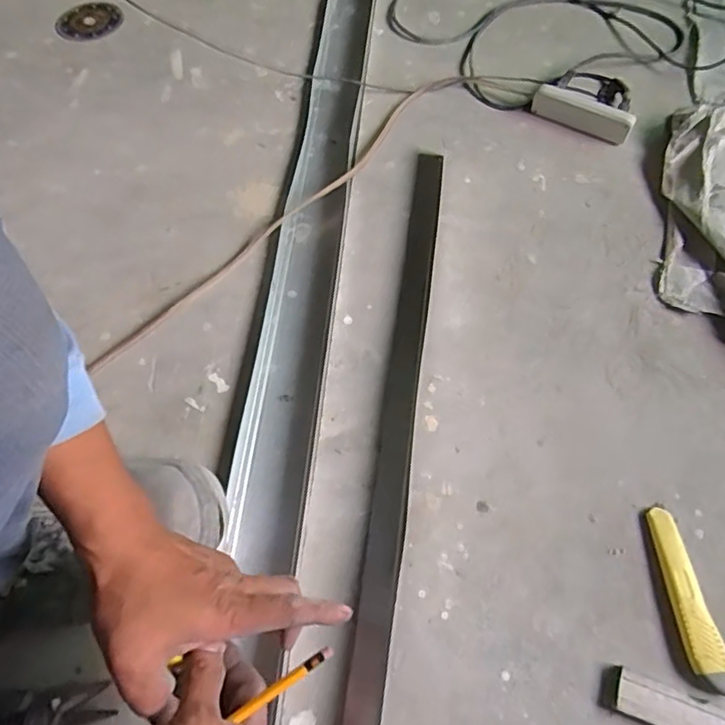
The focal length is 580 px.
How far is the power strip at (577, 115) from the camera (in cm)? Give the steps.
Endpoints: (534, 94), (630, 131)
True span ≈ 15.0 cm
Apparent span = sqrt((630 - 534)^2 + (131 - 94)^2) = 103 px
Depth = focal length * true span / apparent span = 580 * 15.0 / 103 = 84.5 cm
